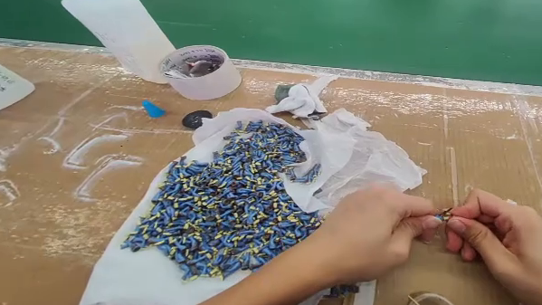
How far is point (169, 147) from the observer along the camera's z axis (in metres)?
0.430

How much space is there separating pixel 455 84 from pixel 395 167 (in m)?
0.209

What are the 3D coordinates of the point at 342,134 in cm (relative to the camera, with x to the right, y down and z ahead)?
(8.1, -2.5, 34.4)

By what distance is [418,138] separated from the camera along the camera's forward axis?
0.331m

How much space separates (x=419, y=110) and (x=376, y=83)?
0.089 meters

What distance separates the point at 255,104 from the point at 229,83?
65 millimetres

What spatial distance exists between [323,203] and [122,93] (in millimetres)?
391

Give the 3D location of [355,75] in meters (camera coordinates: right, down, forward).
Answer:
(0.124, -0.155, 0.424)

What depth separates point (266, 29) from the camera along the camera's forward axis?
2.940 feet

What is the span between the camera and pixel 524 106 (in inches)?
12.29

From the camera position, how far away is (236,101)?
0.447 meters

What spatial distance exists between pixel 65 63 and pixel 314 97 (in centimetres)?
48.2

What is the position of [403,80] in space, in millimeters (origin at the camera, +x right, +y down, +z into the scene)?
(194, -138, 393)

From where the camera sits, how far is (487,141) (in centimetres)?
30.5

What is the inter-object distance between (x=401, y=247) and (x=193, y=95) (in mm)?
368

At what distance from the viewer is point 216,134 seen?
0.399 meters

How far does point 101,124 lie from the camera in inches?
19.21

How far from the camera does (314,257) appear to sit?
0.240 meters
